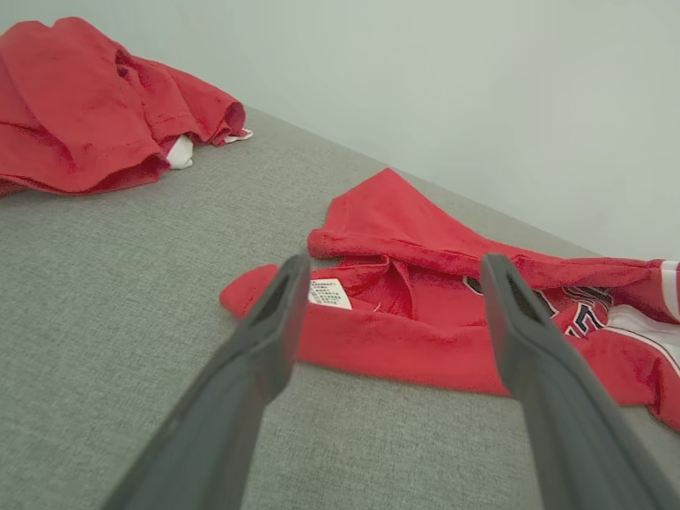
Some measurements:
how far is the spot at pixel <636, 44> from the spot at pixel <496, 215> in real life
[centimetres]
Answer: The distance is about 38.8cm.
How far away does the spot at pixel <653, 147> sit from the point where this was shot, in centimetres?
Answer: I'd estimate 63.4cm.
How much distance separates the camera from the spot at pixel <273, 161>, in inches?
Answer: The camera is 14.9in from the spot at pixel <273, 161>.
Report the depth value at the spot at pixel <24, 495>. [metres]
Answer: About 0.157m from the camera.
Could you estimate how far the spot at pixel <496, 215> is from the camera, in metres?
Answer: Roughly 0.469m from the viewpoint.
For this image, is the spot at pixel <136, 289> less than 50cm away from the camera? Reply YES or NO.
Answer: YES
